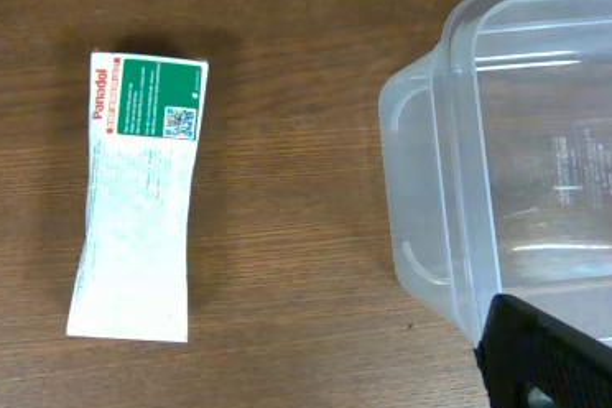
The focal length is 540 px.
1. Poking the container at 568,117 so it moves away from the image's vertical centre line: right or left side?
left
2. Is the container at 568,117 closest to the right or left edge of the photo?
right
